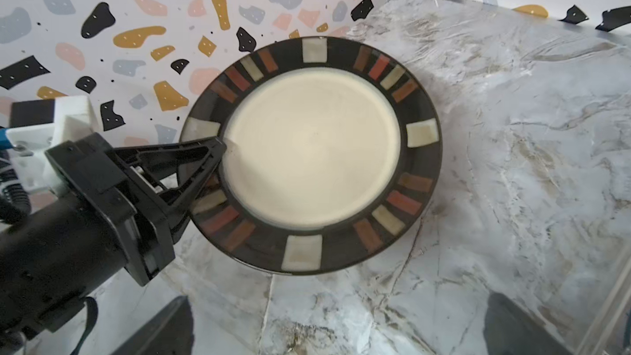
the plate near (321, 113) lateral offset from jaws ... 1.5 cm left.
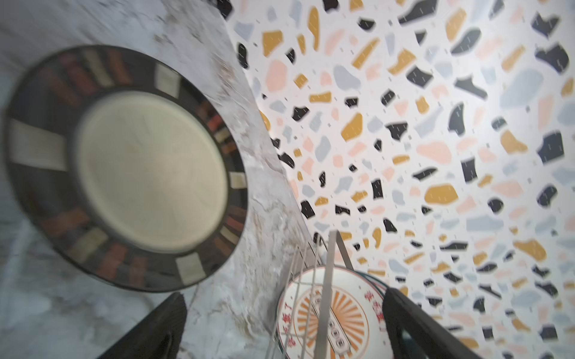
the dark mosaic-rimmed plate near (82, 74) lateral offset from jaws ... 15.5 cm left.
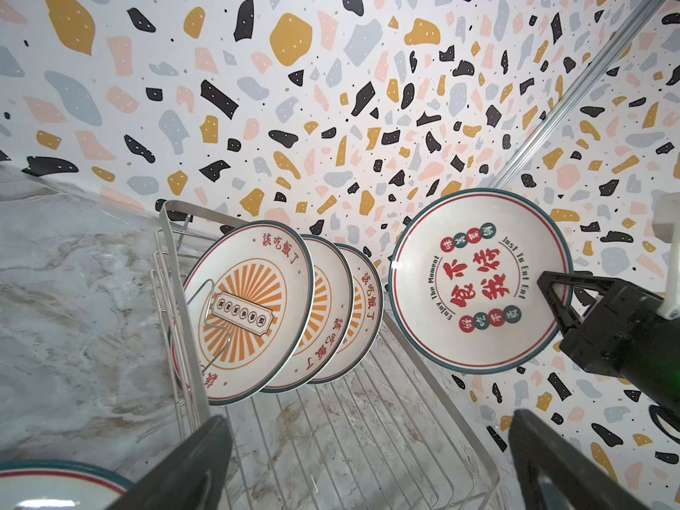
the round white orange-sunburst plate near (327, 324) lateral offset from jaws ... 4.4 cm left.
